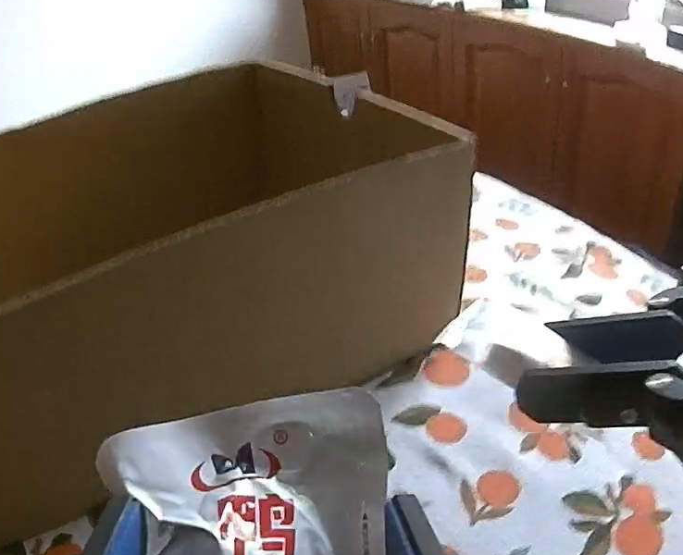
depth of the point at (x=376, y=8)
I need it in feet. 6.0 feet
How far apart, point to point, are the point at (x=536, y=97) and the point at (x=301, y=547)? I need it in feet. 5.2 feet
If you measured from the camera, would the point at (x=518, y=82) or the point at (x=301, y=547) be closer? the point at (x=301, y=547)
closer to camera: the point at (x=536, y=97) or the point at (x=378, y=31)? the point at (x=536, y=97)
Does the point at (x=70, y=67) lie beyond 8.9 feet of the camera? no
Estimate the true distance between the point at (x=376, y=8) and the point at (x=451, y=470). I need it in feet. 6.1 feet
how far away is the point at (x=451, y=470) from the camera in this shot
I need it in feet. 0.8 feet
